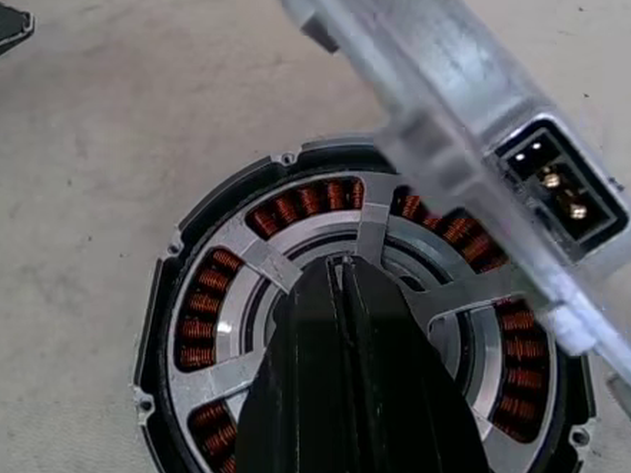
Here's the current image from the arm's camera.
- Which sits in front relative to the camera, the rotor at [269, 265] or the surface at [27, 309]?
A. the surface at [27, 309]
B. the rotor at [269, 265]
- B.
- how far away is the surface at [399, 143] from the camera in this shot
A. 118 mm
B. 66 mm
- B.
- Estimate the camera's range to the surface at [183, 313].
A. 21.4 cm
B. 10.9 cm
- B.
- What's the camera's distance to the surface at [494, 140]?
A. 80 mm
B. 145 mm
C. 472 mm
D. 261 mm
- A.
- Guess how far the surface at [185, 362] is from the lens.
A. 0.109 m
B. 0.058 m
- A.
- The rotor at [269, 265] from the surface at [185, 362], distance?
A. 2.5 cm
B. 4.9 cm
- A.
